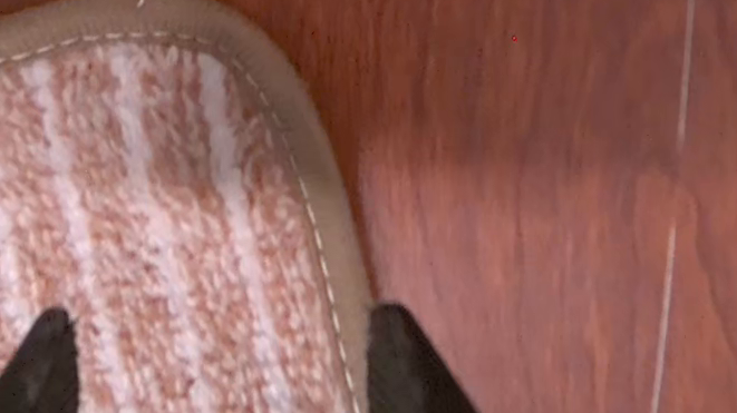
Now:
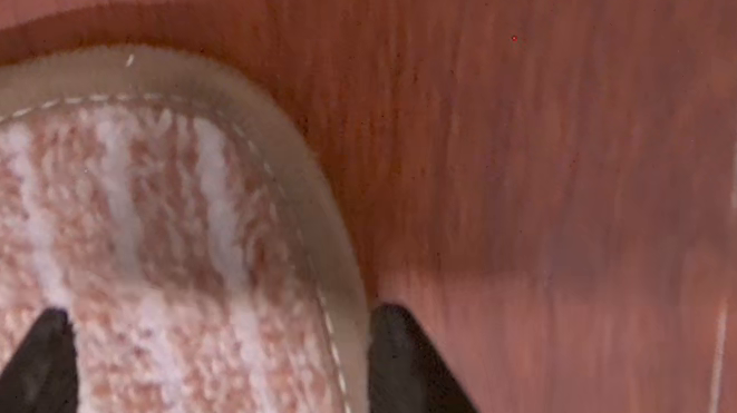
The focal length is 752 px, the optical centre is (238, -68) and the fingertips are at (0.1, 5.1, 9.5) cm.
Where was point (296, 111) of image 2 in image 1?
[289, 47]
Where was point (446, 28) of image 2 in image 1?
out of view
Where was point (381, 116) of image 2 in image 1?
[365, 52]
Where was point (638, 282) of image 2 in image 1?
[595, 203]
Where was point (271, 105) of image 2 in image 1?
[266, 41]
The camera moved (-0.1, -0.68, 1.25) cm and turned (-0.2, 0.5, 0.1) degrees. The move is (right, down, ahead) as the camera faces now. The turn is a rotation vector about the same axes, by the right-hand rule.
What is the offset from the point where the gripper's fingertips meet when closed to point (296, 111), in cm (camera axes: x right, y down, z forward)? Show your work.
Match in image 1: (289, 47)
Lens distortion: small
Corrected for the turn = (289, 47) rotated by (0.2, -0.5, -0.1) degrees = (283, 44)
Parallax in y = 44 - 111 = -67 px
Pixels from centre = 44 - (-68) = 112 px
Depth = (focal length · move down - pixels from centre · move ahead) / parallax = (752 · (-0.68) - 112 · 1.25) / (-67) = (-511.36 - 140) / (-67) = -651.36 / (-67) = 9.7 cm
Right of the camera = (x - centre x) · depth / focal length = (296 - 238) · 9.7 / 752 = 0.7 cm
Down from the camera = (y - centre y) · depth / focal length = (111 - (-68)) · 9.7 / 752 = 2.3 cm
Offset = (right, down, depth) - fingertips = (0.7, 2.3, 9.7) - (0.1, 5.1, 9.5) = (0.6, -2.8, 0.2) cm
Between the fingers? no
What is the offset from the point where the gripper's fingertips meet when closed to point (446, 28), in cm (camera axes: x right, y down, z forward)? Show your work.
Match in image 1: out of view, so can't triangulate
Depth by eye ≈ 10.2 cm
Right of the camera = (x - centre x) · depth / focal length = (446 - 238) · 10.2 / 752 = 2.8 cm
Down from the camera = (y - centre y) · depth / focal length = (28 - (-68)) · 10.2 / 752 = 1.3 cm
Offset = (right, down, depth) - fingertips = (2.8, 1.3, 10.2) - (0.1, 5.1, 9.5) = (2.7, -3.8, 0.7) cm
Between the fingers? no
